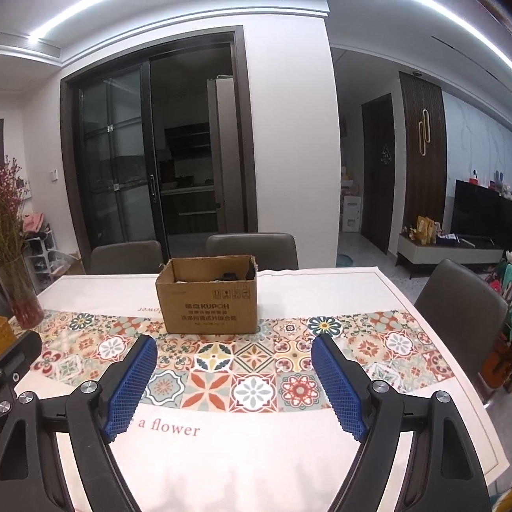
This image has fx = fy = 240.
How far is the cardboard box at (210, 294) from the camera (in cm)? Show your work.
Physical span ≈ 23.2 cm
Endpoints: (158, 296), (256, 294)
Span in the image = sqrt((256 - 158)^2 + (296 - 294)^2) = 98 px
Distance from the camera = focal length * physical span / span in the image = 240 * 23.2 / 98 = 56.8 cm
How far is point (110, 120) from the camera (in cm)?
149.3
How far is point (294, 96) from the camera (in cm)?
127.0
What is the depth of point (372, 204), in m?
3.070
